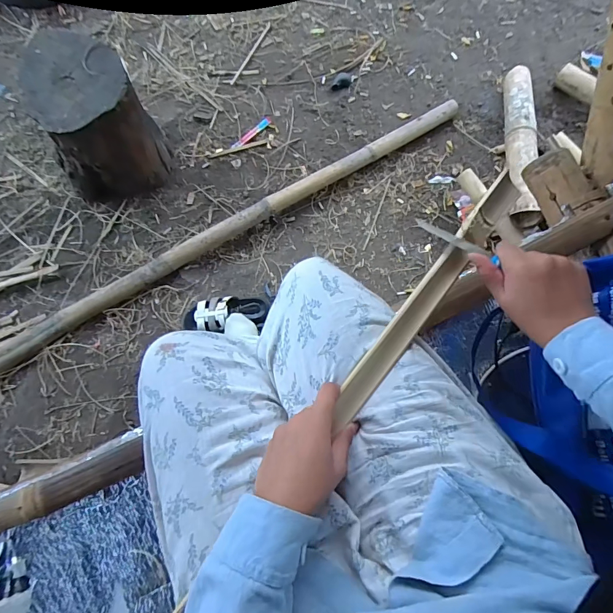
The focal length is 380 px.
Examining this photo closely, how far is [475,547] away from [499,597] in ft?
0.118

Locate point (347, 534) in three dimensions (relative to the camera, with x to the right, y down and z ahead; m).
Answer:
(0.040, 0.221, 0.368)

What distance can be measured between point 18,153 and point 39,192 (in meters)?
0.169

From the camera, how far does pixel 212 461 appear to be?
39.3 cm

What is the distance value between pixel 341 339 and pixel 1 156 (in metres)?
1.467

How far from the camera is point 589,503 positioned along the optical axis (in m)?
0.426

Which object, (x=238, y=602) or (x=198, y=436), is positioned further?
(x=198, y=436)

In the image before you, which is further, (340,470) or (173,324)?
(173,324)

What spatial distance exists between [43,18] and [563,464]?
78.21 inches

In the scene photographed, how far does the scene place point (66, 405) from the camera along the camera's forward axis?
105.4 cm

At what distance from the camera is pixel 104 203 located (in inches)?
46.59

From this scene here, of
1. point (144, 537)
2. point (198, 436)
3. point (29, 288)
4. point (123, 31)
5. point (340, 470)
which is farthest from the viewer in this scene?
point (123, 31)

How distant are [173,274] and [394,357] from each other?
88.7 centimetres

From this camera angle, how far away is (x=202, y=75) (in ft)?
4.330

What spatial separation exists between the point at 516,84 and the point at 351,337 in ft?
3.956

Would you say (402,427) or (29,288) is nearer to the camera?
(402,427)

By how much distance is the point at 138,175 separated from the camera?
44.80 inches

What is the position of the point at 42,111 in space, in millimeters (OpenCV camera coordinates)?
(-638, -470, 913)

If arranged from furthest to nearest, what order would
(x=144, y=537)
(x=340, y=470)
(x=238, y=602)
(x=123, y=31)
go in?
(x=123, y=31) → (x=144, y=537) → (x=340, y=470) → (x=238, y=602)

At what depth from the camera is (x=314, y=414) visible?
35.9 cm

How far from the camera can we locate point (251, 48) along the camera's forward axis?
133.2 centimetres

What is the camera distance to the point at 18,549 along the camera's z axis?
48.8 cm

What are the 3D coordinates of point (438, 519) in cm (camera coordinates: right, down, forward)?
(11.7, 18.9, 33.6)
